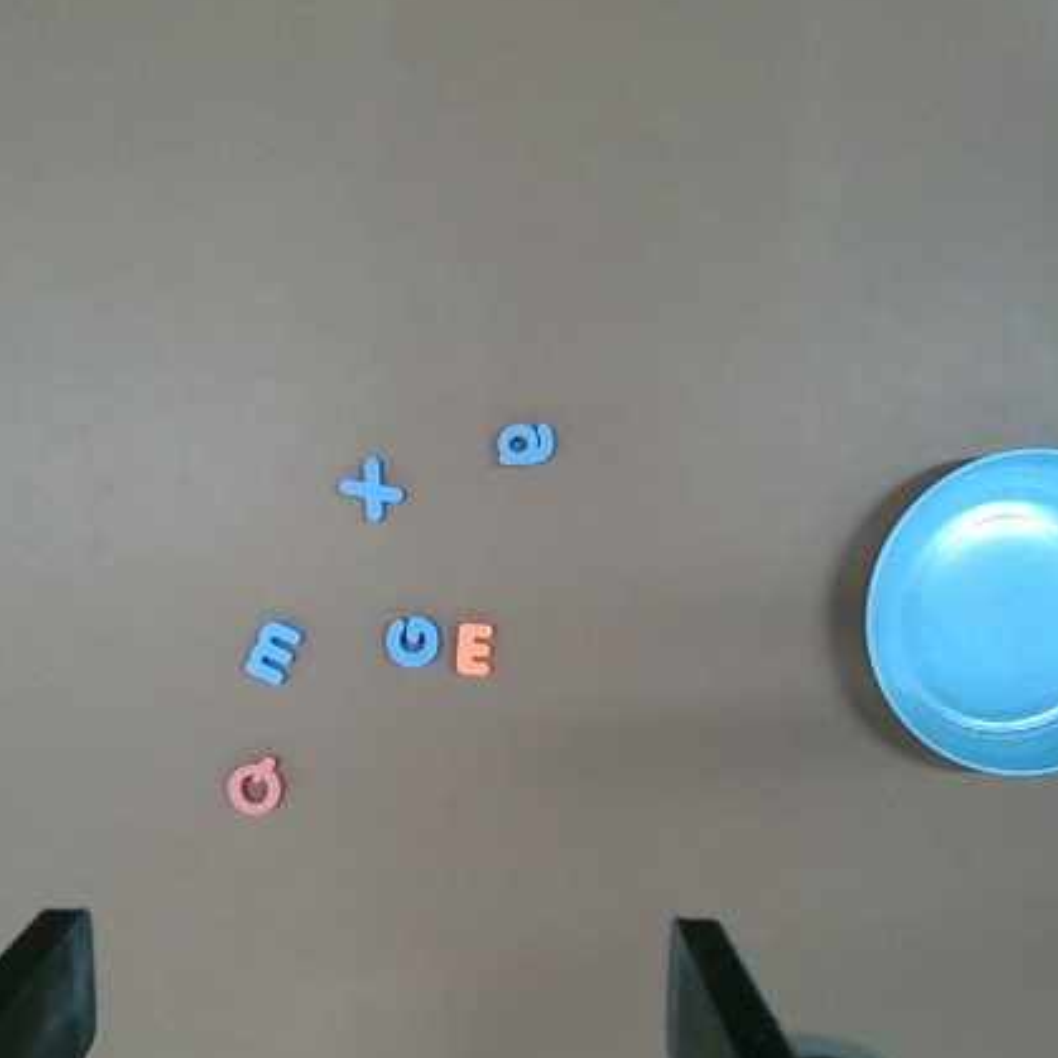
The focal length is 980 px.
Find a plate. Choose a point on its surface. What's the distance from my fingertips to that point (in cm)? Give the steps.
Where the fingertips would meet: pixel (383, 966), depth ≈ 16.4 cm
Plate: pixel (1028, 622), depth ≈ 60.9 cm
Forward = object depth - fingertip depth = 60.9 - 16.4 = 44.5 cm
Right of the fingertips ≈ 37.6 cm
Down from the fingertips ≈ -4.6 cm
Straight-line distance = √(forward² + right² + down²) = √(44.5² + 37.6² + (-4.6)²) = 58.4 cm
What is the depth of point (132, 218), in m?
0.593
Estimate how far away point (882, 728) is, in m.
0.619
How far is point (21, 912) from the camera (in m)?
0.628
